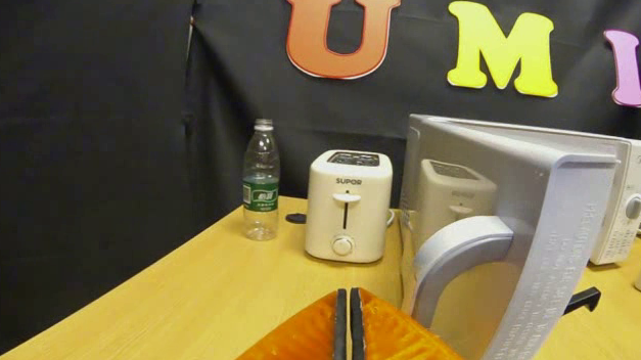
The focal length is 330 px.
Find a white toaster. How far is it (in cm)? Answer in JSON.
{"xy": [349, 185], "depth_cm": 42.9}
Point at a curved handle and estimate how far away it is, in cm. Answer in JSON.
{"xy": [490, 236], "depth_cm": 12.2}
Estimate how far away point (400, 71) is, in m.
0.805
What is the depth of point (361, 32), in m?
0.797
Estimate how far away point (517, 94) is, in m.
0.809
